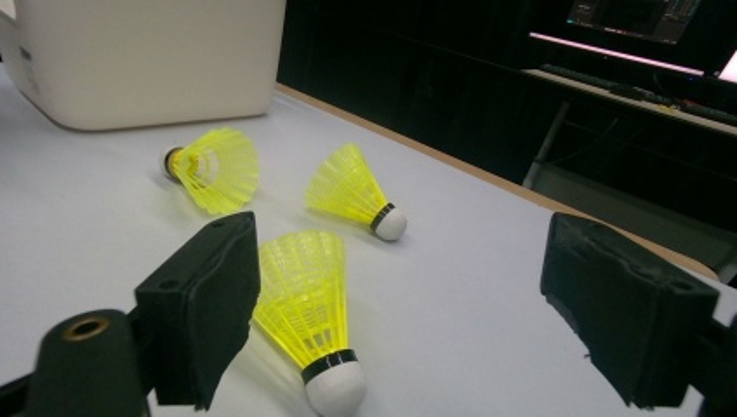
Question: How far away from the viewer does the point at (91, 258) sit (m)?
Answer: It's 0.222 metres away.

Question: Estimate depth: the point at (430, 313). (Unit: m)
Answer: Somewhere near 0.246 metres.

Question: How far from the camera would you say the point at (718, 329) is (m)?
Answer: 0.064 metres, roughly.

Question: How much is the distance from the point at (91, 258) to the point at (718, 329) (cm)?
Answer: Looks like 27.3 centimetres.

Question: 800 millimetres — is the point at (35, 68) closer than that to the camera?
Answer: yes

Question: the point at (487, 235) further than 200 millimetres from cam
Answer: yes

